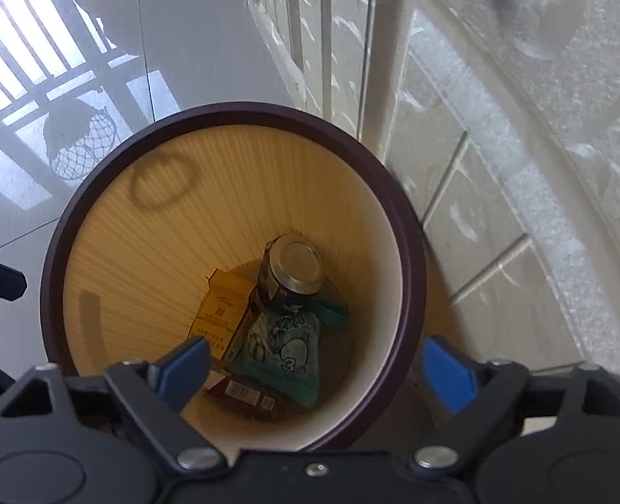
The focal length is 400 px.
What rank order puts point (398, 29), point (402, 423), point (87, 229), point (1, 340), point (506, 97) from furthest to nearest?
point (1, 340)
point (402, 423)
point (87, 229)
point (398, 29)
point (506, 97)

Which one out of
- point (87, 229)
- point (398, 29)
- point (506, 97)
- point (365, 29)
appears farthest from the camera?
point (87, 229)

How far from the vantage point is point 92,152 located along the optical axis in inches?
22.92

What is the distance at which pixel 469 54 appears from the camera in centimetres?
12.4

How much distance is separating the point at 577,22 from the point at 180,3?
0.850 m

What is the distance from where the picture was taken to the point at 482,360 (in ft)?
0.673

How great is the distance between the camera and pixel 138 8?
2.332ft

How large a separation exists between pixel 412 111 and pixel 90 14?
36.34 inches

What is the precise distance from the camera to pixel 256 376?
41.8cm

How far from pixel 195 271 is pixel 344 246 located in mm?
180

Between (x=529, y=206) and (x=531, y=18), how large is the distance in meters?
0.064

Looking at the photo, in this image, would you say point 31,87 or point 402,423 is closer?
point 402,423

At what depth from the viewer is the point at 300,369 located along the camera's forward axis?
40.1 centimetres

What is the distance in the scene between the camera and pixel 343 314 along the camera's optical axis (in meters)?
0.427

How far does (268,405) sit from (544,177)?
1.180ft

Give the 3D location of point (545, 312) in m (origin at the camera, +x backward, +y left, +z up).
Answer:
(-0.134, -0.089, -0.024)

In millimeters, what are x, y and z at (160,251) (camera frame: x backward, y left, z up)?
(-358, 138, 0)

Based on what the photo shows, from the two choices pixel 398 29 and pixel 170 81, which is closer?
pixel 398 29

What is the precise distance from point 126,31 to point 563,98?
85.4cm

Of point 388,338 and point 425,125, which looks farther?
point 388,338

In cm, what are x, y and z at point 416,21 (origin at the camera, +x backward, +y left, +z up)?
(-14.9, -4.5, 9.8)

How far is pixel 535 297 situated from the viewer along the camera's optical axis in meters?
0.139

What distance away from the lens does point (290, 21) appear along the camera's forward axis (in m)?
0.358
